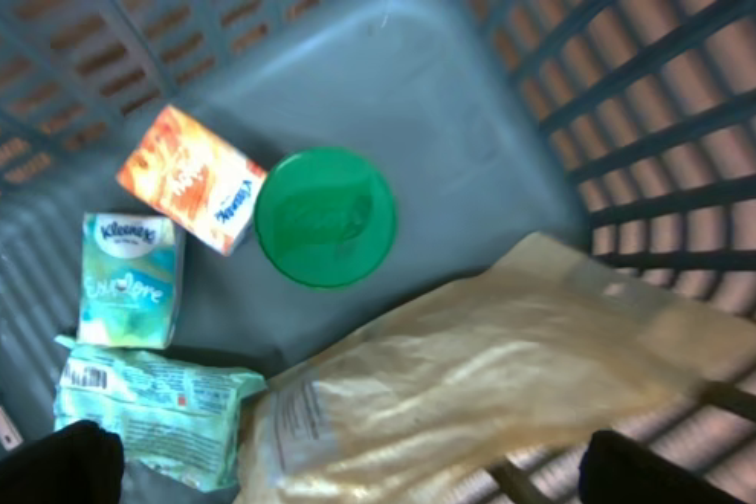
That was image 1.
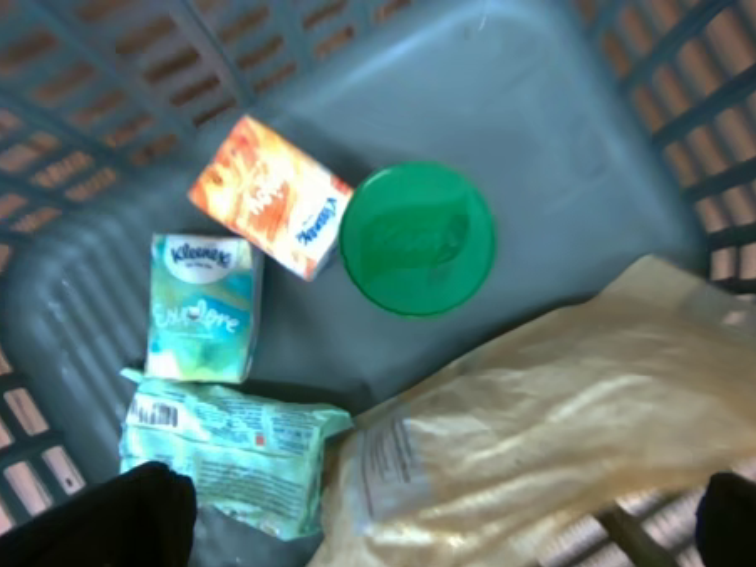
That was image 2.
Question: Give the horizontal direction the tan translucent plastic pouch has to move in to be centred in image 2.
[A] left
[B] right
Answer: [A] left

